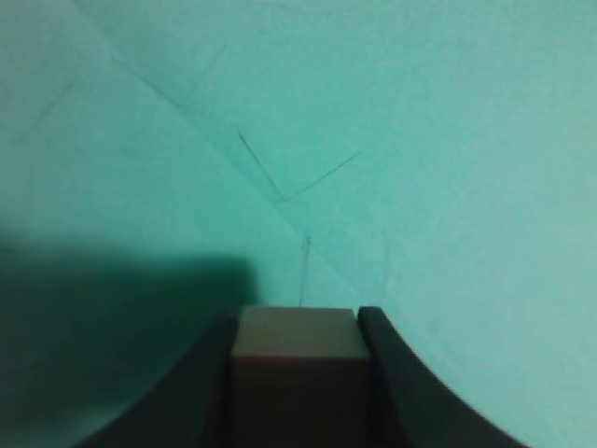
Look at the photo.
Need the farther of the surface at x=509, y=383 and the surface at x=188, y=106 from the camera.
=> the surface at x=509, y=383
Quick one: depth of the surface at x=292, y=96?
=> 15.4cm
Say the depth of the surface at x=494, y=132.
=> 16.0cm
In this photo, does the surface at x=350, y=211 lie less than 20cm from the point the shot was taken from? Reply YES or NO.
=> YES
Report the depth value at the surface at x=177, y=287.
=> 16.0cm
